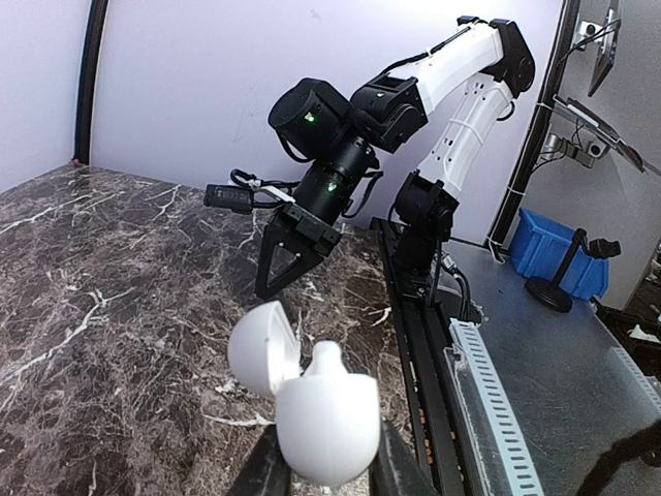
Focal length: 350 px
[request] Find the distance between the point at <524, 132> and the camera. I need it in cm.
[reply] Its depth is about 65.8cm.
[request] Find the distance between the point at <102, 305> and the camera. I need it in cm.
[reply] Its depth is about 32.5cm.
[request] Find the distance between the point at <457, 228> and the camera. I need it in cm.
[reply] Its depth is about 77.0cm.
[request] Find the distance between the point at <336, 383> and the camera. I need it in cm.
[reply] Its depth is about 6.9cm.
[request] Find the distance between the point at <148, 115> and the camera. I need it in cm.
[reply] Its depth is about 69.9cm.
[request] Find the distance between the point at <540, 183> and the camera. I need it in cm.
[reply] Its depth is about 81.9cm.
